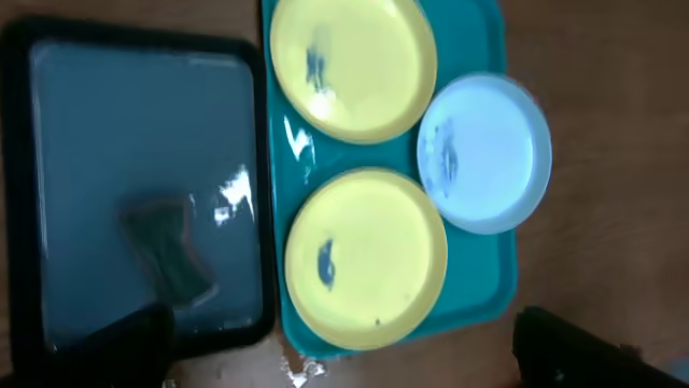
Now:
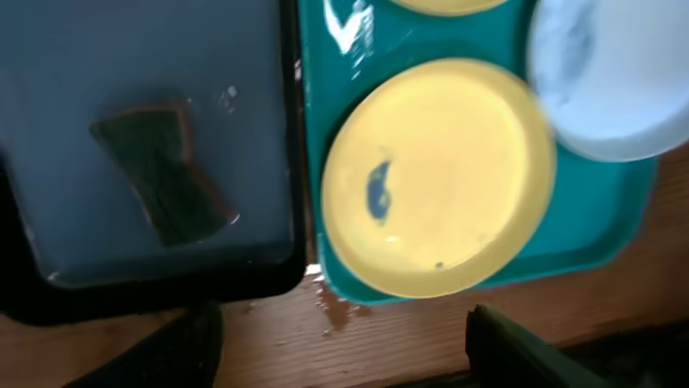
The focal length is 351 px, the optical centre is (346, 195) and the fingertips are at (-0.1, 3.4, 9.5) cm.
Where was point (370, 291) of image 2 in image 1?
[325, 345]
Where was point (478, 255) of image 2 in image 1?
[405, 312]
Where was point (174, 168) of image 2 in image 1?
[177, 246]
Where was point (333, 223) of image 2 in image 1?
[293, 290]
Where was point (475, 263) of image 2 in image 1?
[403, 319]
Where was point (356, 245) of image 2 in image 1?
[312, 307]
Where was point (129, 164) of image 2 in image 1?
[144, 242]
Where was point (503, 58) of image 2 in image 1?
[404, 170]
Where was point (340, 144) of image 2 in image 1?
[297, 228]
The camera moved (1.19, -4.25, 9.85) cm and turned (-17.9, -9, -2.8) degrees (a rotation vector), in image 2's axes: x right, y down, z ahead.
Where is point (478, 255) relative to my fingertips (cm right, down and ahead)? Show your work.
Same point in image 1: (405, 312)
Lens distortion: small
With the camera's turn undone = (405, 312) rotated by (17.9, 9, 2.8) degrees = (456, 204)
Parallax in y = 204 - 255 = -51 px
Pixels from centre = 204 - 195 = 9 px
Depth = (focal length * move down - pixels from centre * move ahead) / parallax = (351 * (-4.25) - 9 * 9.85) / (-51) = (-1491.75 - 88.65) / (-51) = -1580.4 / (-51) = 31.0 cm
Right of the camera = (x - centre x) * depth / focal length = (478 - 346) * 31.0 / 351 = 11.7 cm
Down from the camera = (y - centre y) * depth / focal length = (255 - 195) * 31.0 / 351 = 5.3 cm
Offset = (right, down, depth) - fingertips = (11.7, 5.3, 31.0) - (-0.1, 3.4, 9.5) = (11.8, 1.9, 21.5) cm
Between the fingers? no
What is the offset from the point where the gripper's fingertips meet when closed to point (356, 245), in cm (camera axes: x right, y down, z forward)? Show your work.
Same point in image 1: (312, 307)
Lens distortion: small
With the camera's turn undone = (312, 307) rotated by (17.9, 9, 2.8) degrees = (365, 193)
Parallax in y = 193 - 245 = -52 px
Pixels from centre = 193 - 195 = -2 px
Depth = (focal length * move down - pixels from centre * move ahead) / parallax = (351 * (-4.25) - (-2) * 9.85) / (-52) = (-1491.75 - (-19.7)) / (-52) = -1472.05 / (-52) = 28.3 cm
Right of the camera = (x - centre x) * depth / focal length = (356 - 346) * 28.3 / 351 = 0.8 cm
Down from the camera = (y - centre y) * depth / focal length = (245 - 195) * 28.3 / 351 = 4.0 cm
Offset = (right, down, depth) - fingertips = (0.8, 4.0, 28.3) - (-0.1, 3.4, 9.5) = (0.9, 0.6, 18.8) cm
Between the fingers? no
